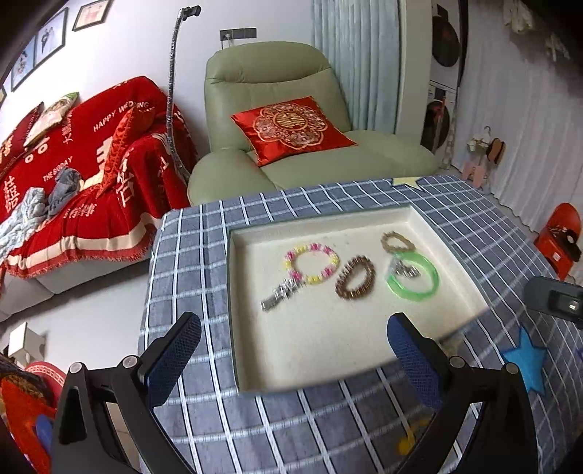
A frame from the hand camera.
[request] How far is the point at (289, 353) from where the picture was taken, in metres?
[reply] about 0.20 m
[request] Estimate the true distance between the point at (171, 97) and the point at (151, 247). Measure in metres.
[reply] about 0.55 m
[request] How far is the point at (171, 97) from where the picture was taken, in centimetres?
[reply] about 51 cm
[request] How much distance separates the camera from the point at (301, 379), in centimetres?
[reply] about 18 cm
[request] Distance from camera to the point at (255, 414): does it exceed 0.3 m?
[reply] nope
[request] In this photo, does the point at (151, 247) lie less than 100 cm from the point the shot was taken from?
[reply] yep
